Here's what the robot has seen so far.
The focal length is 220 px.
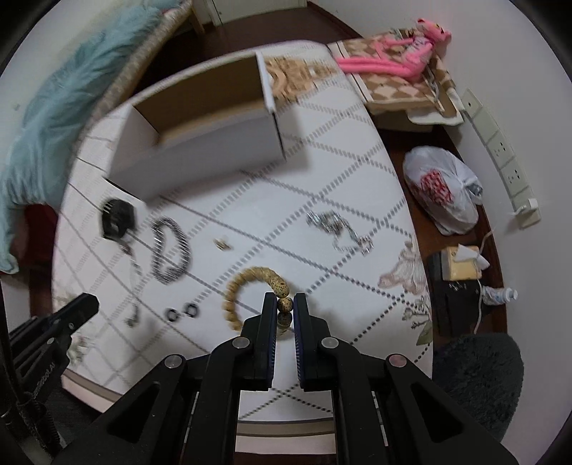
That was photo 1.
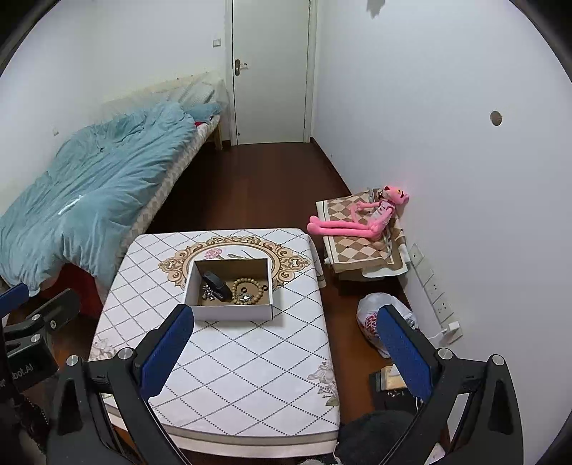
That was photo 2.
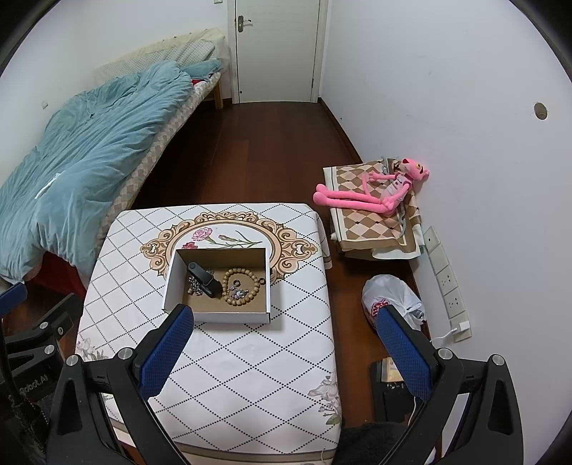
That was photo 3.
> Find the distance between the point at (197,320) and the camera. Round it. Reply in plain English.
The range from the camera to the point at (197,320) is 14 inches.
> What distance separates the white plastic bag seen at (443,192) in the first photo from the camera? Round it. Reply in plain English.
The estimated depth of the white plastic bag seen at (443,192) in the first photo from the camera is 17 inches.
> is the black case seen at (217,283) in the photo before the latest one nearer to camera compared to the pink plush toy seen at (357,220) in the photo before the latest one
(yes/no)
yes
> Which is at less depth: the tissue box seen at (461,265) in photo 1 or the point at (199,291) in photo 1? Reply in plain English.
Weighing the tissue box seen at (461,265) in photo 1 against the point at (199,291) in photo 1 for camera distance, the nearer is the point at (199,291) in photo 1.
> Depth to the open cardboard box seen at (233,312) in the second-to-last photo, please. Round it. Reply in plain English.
The camera is separated from the open cardboard box seen at (233,312) in the second-to-last photo by 16 inches.
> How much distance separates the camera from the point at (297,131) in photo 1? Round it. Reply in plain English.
The estimated depth of the point at (297,131) in photo 1 from the camera is 9 inches.
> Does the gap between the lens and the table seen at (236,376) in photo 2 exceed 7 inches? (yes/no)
yes
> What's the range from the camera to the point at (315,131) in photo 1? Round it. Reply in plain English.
The depth of the point at (315,131) in photo 1 is 8 inches.
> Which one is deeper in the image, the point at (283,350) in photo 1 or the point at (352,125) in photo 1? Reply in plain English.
Between the point at (352,125) in photo 1 and the point at (283,350) in photo 1, the more distant from the lens is the point at (352,125) in photo 1.
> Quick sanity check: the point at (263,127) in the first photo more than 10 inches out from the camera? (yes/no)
no
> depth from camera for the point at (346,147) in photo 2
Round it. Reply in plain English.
The z-distance from the camera to the point at (346,147) in photo 2 is 58 inches.
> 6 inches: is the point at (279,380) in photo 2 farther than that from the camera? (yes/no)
yes
